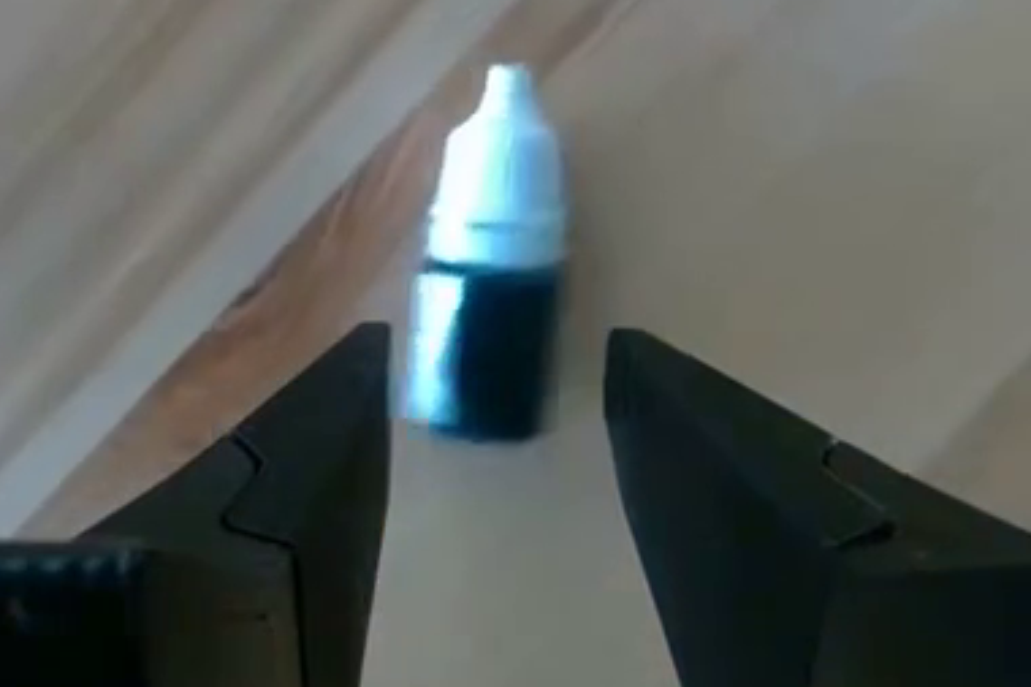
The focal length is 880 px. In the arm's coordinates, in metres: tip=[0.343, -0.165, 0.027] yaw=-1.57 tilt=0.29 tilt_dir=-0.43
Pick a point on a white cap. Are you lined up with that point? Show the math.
White cap: at (500, 180)
Where the gripper would land: (506, 362)
Error right in the picture: about -0.001 m
Error up in the picture: about 0.024 m
Picture right, in the arm's axes = (cos(yaw), sin(yaw)) = (cos(-1.57), sin(-1.57)) = (0.001, -1.000)
Picture up, in the arm's axes = (-sin(yaw), cos(yaw)) = (1.000, 0.001)
Move = error right * picture right + error up * picture up = -0.001 * (0.001, -1.000) + 0.024 * (1.000, 0.001) = (0.024, 0.001) m
Target = tip + move = (0.343, -0.165) + (0.024, 0.001) = (0.367, -0.164) m
Distance to move = sqrt(0.024^2 + 0.001^2) = 0.024 m
Lined up (within 0.02 m)? 0.024 >= 0.02, so no
